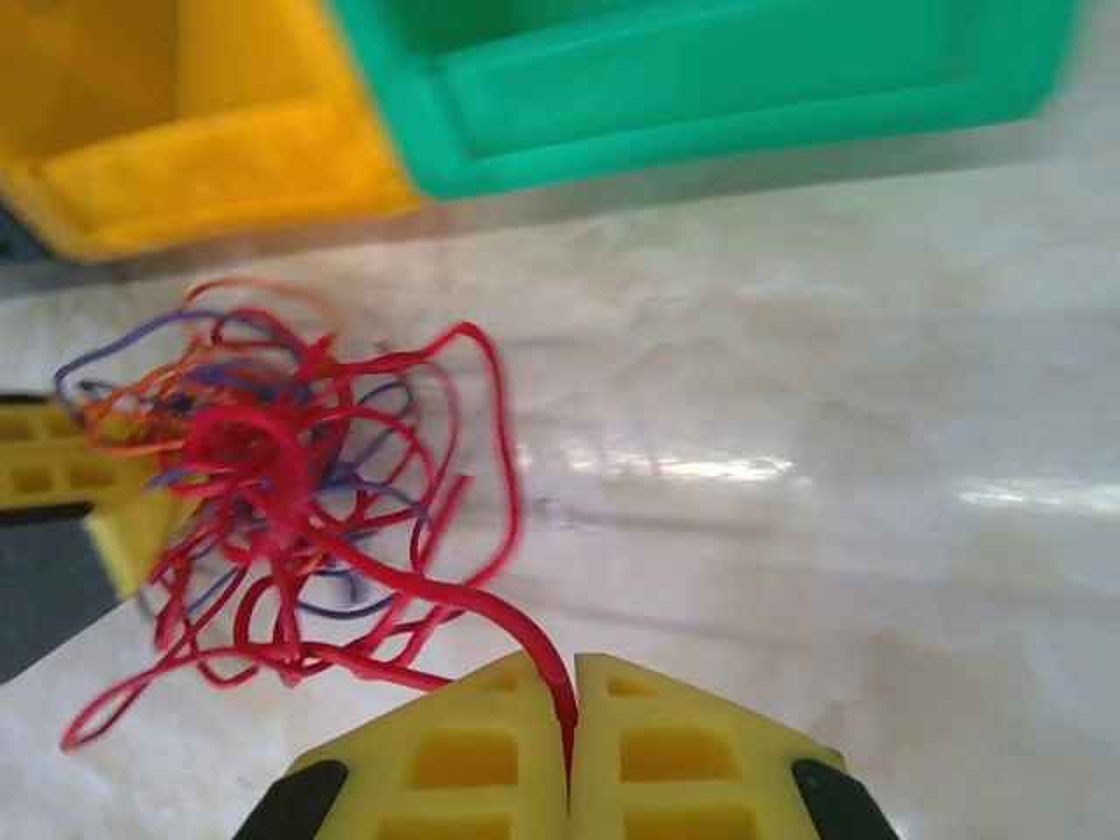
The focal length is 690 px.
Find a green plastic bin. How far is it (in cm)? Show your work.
Location: (503, 95)
Edge pixels: (377, 98), (1043, 98)
Span in pixels = 1043 − 377 = 666 px
Physical span ≈ 11.8 cm
Distance from the camera = focal length × physical span ÷ span in pixels = 690 × 11.8 ÷ 666 = 12.2 cm
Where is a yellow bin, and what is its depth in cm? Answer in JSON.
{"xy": [102, 100], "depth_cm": 20.5}
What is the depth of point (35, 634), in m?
0.17
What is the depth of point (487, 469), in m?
0.18
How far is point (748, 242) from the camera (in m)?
0.15
